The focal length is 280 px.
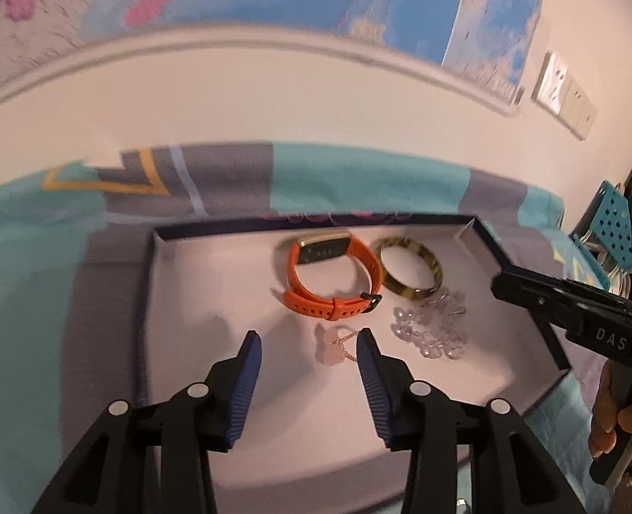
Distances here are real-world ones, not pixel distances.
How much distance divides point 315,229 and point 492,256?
18.3 centimetres

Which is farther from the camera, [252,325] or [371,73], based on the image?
[371,73]

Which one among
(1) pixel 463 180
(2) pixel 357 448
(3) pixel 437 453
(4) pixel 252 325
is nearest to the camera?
(3) pixel 437 453

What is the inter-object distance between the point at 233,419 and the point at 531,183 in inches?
21.94

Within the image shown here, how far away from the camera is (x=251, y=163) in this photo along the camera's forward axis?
0.771 ft

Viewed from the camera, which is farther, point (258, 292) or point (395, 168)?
point (395, 168)

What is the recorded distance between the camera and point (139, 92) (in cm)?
17.1

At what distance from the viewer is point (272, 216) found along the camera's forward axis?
192 millimetres

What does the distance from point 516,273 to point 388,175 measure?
174 mm

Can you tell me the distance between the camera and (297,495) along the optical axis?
0.101 meters

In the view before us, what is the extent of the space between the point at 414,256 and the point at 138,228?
0.789ft

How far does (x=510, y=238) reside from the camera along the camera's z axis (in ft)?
0.970

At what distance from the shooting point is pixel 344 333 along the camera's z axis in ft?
0.561

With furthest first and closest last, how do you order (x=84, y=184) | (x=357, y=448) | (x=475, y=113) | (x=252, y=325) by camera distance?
1. (x=475, y=113)
2. (x=84, y=184)
3. (x=252, y=325)
4. (x=357, y=448)

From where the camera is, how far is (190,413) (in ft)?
0.200

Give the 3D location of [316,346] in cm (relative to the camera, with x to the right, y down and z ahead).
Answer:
(0.1, 5.4, 16.2)

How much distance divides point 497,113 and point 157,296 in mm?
416

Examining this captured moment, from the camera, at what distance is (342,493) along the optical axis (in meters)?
0.104

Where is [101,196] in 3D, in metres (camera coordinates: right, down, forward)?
(-0.205, -0.061, 0.204)

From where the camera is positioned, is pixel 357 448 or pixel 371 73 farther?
pixel 371 73

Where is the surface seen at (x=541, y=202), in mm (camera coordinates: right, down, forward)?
(440, -110, 402)

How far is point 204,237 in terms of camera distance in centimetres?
18.3

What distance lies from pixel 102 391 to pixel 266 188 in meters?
0.217
